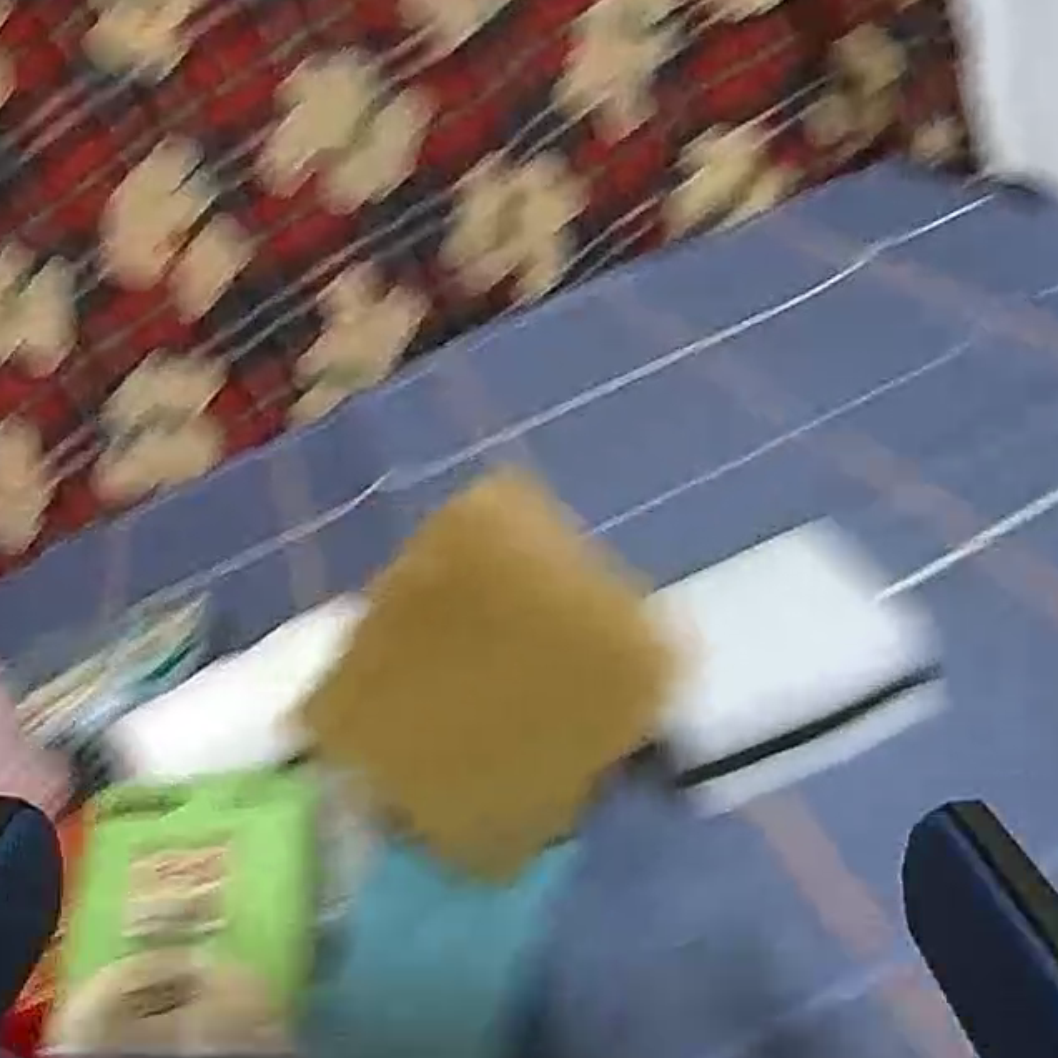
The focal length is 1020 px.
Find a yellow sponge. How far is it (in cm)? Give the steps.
Position in the image: (499, 676)
Edges: (384, 809), (604, 549)
Size in pixels = √((604 − 384)² + (809 − 549)²) = 341 px
True size ≈ 6.9 cm
Depth = focal length × true size / size in pixels = 1020 × 6.9 / 341 = 20.6 cm
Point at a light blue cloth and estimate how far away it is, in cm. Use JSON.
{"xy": [416, 1007], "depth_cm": 17.4}
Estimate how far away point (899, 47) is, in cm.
46.6
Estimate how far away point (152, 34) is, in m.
0.412
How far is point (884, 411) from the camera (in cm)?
31.8
